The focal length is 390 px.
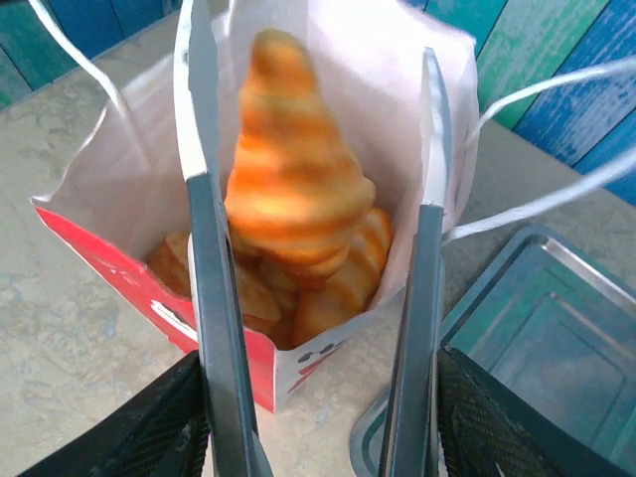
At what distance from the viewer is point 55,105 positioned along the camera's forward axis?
1.652ft

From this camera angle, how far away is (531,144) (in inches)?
21.01

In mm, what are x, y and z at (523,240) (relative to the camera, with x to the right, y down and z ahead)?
(243, 6, 459)

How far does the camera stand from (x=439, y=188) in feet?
0.343

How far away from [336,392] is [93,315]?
9.95 inches

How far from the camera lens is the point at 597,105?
466 mm

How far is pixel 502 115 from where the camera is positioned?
0.554m

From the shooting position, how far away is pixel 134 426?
60mm

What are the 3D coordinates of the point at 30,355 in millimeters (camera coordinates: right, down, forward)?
(-274, 113, 367)

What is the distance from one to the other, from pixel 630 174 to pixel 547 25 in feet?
0.714

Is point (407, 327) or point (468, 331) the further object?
point (468, 331)

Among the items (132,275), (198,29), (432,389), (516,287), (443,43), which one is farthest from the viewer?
(516,287)

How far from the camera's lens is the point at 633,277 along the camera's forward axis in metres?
0.450

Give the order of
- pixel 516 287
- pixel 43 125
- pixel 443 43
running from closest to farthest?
pixel 443 43 < pixel 516 287 < pixel 43 125

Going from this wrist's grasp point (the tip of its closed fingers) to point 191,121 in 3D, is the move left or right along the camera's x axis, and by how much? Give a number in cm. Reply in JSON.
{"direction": "left", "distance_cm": 3.6}

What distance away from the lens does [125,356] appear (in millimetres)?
372

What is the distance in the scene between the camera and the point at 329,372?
379mm

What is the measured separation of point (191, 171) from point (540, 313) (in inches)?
17.07

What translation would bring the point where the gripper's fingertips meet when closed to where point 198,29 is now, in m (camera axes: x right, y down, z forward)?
(-0.038, -0.096, 0.024)

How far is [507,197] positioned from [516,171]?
4.6 centimetres

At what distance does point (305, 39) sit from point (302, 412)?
1.026 ft

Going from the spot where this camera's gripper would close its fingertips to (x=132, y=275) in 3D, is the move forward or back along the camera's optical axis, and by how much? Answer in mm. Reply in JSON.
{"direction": "forward", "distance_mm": 60}

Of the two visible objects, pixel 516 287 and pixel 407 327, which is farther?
pixel 516 287

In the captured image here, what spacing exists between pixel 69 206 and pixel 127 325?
25.8cm

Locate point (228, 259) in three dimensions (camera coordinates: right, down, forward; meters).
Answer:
(-0.021, 0.006, 0.093)

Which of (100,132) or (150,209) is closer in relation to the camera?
(100,132)

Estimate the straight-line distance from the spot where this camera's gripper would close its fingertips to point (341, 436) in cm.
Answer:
30.0
